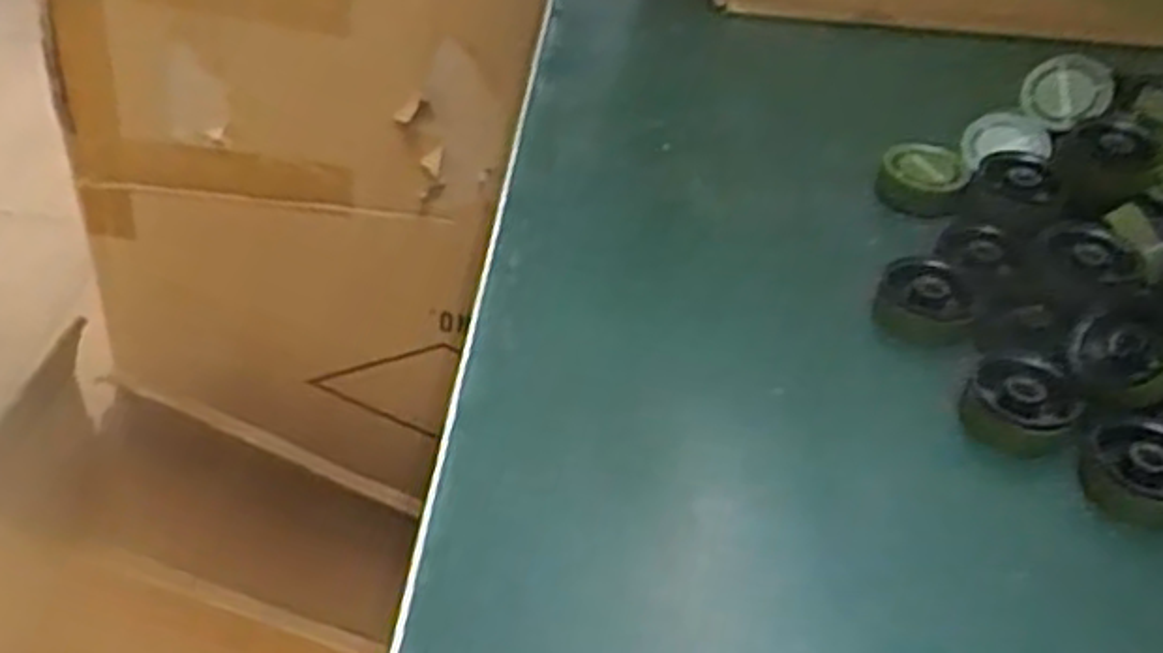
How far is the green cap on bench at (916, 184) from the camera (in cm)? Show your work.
Opposite edges: (875, 178), (969, 178)
Actual size: about 2.8 cm
Size in the image = 969 - 875 = 94 px
Focal length: about 1170 px
Distance = focal length * actual size / size in the image = 1170 * 2.8 / 94 = 34.9 cm
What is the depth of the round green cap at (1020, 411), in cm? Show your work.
Opposite edges: (957, 404), (1084, 404)
Actual size: about 3.0 cm
Size in the image = 1084 - 957 = 127 px
Distance = focal length * actual size / size in the image = 1170 * 3.0 / 127 = 27.6 cm
